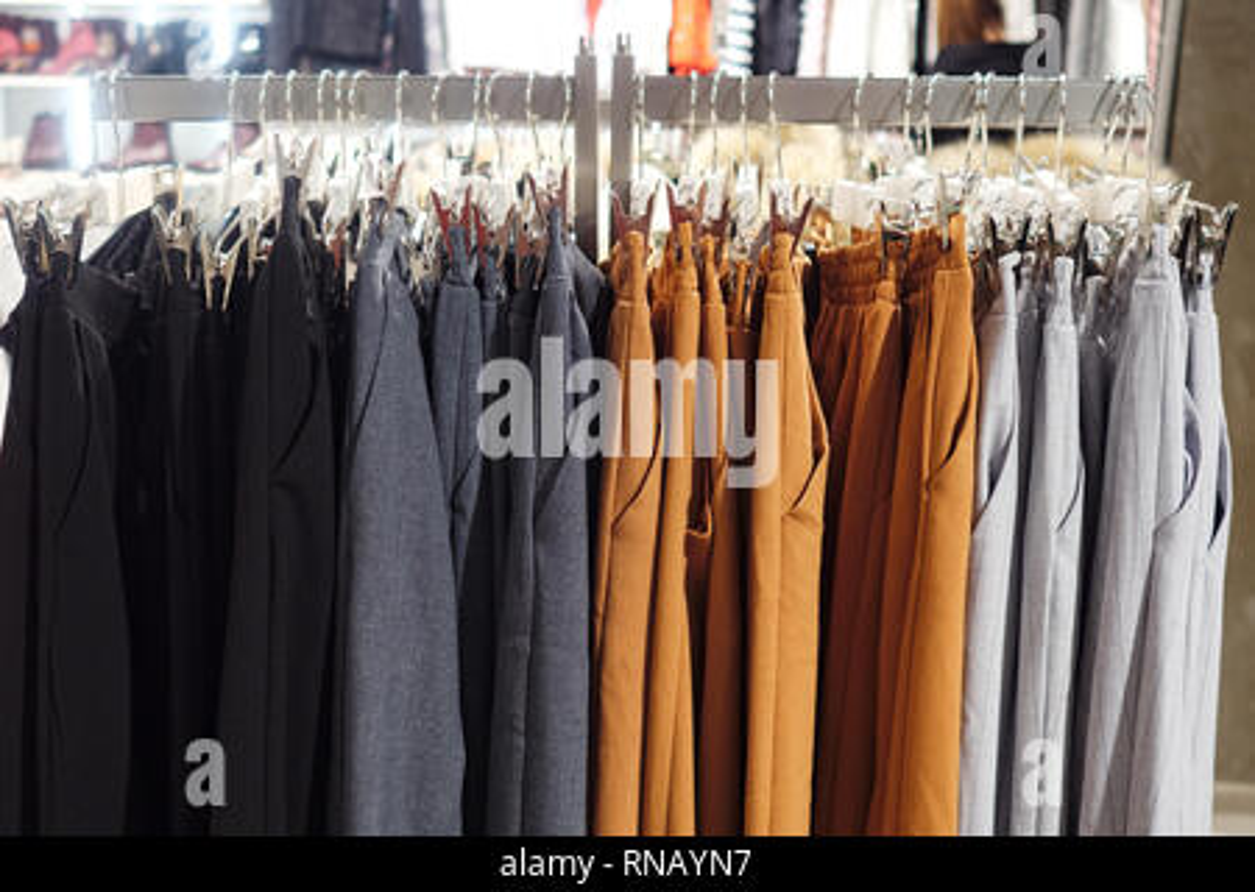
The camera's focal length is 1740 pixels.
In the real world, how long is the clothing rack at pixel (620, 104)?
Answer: approximately 1.13 metres
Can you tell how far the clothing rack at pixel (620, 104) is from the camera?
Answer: approximately 1.85 metres
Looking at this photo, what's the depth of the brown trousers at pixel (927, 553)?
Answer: approximately 1.69 metres
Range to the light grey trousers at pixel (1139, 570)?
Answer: approximately 1.72 metres
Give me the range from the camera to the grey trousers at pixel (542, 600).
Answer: approximately 1.69 metres
